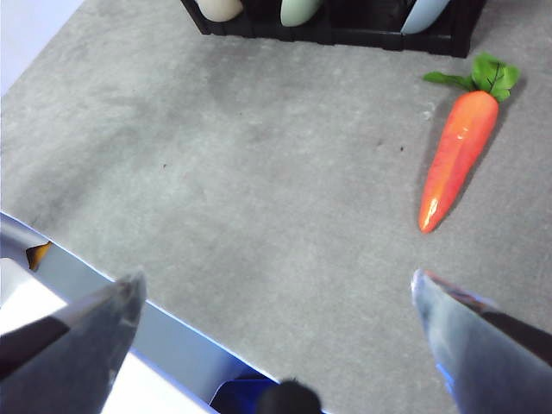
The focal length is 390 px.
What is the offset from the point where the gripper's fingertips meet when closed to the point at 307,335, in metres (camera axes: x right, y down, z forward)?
(0.022, 0.090, 0.213)

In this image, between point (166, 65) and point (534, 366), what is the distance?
63.6 cm

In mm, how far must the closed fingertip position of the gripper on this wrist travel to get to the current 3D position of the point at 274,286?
252

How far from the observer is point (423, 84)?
1.402 feet

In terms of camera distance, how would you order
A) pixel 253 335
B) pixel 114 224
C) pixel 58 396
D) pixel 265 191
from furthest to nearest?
1. pixel 114 224
2. pixel 265 191
3. pixel 253 335
4. pixel 58 396

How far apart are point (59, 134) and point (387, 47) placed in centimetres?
51.8

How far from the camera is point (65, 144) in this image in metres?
0.611

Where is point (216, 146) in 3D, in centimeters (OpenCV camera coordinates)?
(-8.5, -7.6, 49.5)

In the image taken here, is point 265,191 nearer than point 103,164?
Yes

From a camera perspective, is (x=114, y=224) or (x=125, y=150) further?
(x=125, y=150)

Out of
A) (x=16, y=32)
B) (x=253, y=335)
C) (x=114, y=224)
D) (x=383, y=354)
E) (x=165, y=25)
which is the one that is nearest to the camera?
(x=383, y=354)

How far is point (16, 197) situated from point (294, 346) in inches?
19.58

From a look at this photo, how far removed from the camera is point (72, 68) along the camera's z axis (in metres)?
0.714

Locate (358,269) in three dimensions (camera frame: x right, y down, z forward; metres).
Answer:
(0.070, 0.059, 0.359)

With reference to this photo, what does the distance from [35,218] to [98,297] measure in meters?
0.537

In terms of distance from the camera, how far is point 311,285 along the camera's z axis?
1.204 ft

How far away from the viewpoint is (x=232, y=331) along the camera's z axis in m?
0.373

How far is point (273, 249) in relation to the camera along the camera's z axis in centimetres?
39.8

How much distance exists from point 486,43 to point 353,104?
0.153 meters

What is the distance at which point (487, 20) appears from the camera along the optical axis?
1.434 ft

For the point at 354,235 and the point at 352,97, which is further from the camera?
the point at 352,97

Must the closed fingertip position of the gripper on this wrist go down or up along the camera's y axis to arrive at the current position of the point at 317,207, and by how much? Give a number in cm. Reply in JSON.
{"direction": "up", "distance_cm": 2.4}

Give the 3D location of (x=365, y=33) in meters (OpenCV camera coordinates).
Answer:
(0.098, -0.207, 0.467)

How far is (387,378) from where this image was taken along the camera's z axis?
12.23 inches

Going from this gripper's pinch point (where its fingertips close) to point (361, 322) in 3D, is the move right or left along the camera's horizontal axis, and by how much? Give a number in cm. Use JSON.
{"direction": "right", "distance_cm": 6.8}

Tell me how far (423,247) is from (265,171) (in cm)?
19.3

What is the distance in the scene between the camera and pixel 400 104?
426 mm
